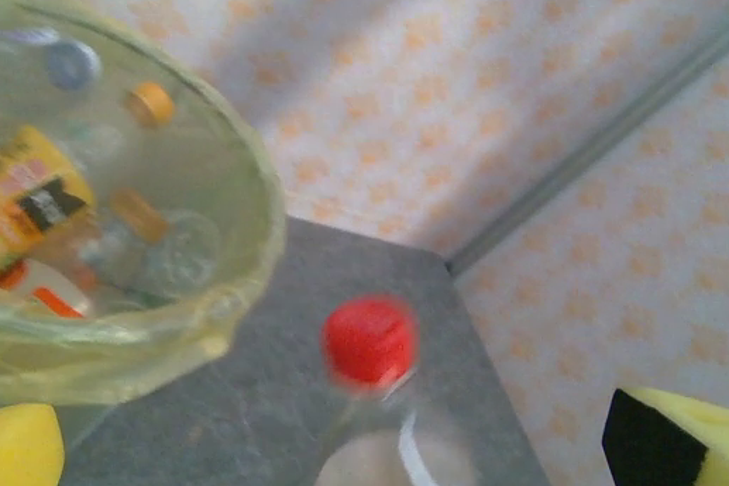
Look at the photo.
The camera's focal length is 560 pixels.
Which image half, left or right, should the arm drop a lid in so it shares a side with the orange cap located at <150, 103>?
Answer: left
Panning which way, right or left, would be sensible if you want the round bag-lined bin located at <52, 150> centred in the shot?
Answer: left
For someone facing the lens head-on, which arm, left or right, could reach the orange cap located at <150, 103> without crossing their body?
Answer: right
